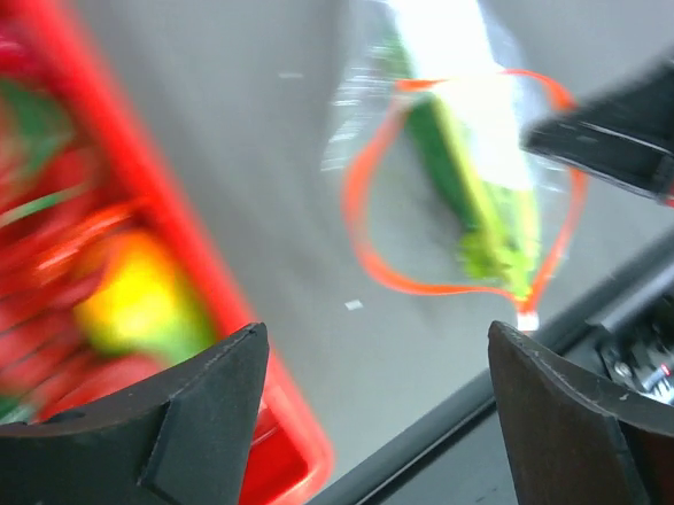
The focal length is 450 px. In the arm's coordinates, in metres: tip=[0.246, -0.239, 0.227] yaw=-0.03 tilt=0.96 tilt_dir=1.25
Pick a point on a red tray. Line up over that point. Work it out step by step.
Red tray: pixel (292, 461)
Spot straight below the gripper: (276, 310)
Gap right in the image ≈ 0.001 m
Gap up in the image ≈ -0.096 m
Image right, in the arm's axes = (cos(yaw), sin(yaw)) = (cos(-0.03), sin(-0.03)) = (1.000, -0.030)
Image up, in the arm's axes = (-sin(yaw), cos(yaw)) = (0.030, 1.000)
Move = gap right × image right + gap up × image up = 0.001 × (1.000, -0.030) + (-0.096) × (0.030, 1.000) = (-0.002, -0.096) m
Target = tip + move = (0.246, -0.239) + (-0.002, -0.096) = (0.244, -0.335) m
Length of the move = √((-0.002)² + (-0.096)²) = 0.096 m
Lined up before the move (within 0.02 m)? 0.096 ≥ 0.02, so no
